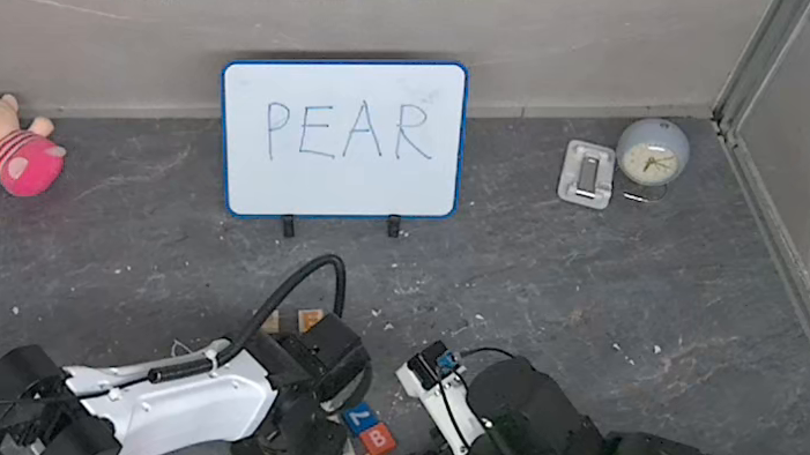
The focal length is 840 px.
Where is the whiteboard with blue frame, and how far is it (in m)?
(356, 138), 1.048 m
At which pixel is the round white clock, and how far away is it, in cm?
(653, 151), 109.5 cm
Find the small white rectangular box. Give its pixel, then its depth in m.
(586, 174), 1.144 m
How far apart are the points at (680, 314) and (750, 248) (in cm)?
15.7
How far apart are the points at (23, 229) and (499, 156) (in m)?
0.661
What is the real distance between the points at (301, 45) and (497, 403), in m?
0.685
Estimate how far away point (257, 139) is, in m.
1.054
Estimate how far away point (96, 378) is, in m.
0.533
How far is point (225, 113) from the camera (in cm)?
103.8
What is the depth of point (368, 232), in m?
1.102
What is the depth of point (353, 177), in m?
1.063
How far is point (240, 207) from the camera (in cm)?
109.0
